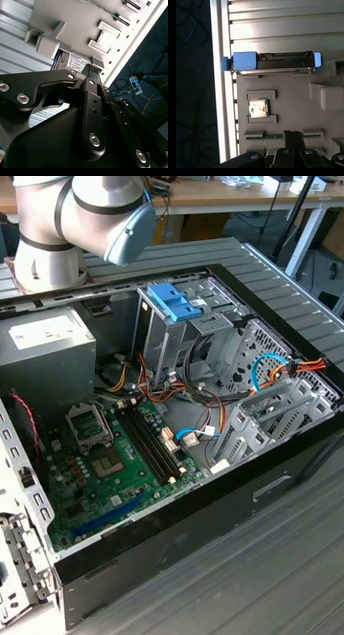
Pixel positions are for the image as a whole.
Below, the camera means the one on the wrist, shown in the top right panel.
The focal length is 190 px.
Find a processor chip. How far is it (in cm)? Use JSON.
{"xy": [257, 108], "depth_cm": 35.5}
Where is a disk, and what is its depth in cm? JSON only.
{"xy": [271, 61], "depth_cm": 22.0}
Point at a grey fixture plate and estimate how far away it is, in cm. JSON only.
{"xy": [333, 118], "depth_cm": 36.4}
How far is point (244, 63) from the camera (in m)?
0.216
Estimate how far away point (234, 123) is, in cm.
37.5
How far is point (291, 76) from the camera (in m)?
0.367
